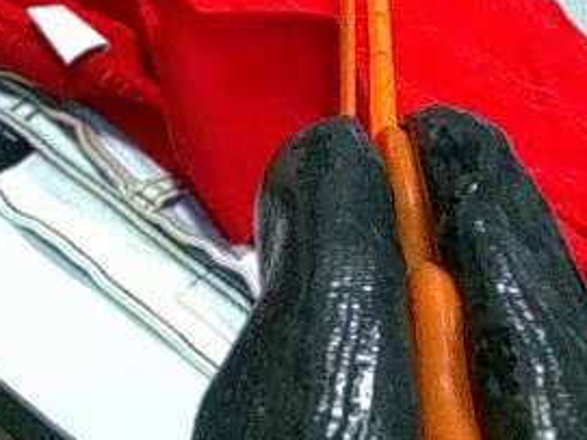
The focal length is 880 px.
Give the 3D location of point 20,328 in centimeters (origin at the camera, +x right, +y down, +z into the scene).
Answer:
(-7.8, 3.0, 25.9)

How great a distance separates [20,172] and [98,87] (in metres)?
0.039

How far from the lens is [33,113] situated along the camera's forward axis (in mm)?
315

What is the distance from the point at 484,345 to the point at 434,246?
0.045ft

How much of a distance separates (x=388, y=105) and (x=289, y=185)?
0.026 metres

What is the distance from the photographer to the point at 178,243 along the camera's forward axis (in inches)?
11.77

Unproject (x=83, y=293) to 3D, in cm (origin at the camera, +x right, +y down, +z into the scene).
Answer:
(-6.4, 2.2, 27.4)

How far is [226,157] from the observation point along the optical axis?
0.289 meters

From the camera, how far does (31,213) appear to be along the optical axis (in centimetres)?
28.5

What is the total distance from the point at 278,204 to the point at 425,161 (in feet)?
0.047

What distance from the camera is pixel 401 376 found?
0.061 metres

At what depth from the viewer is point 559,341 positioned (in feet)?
0.201

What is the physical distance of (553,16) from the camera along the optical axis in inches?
24.41

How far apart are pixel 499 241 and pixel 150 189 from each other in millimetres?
248

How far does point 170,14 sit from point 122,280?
8.9cm

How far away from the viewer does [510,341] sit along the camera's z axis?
6.1 centimetres

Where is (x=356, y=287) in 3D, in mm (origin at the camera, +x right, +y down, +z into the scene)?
(5, 5, 66)

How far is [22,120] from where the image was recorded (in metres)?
0.312
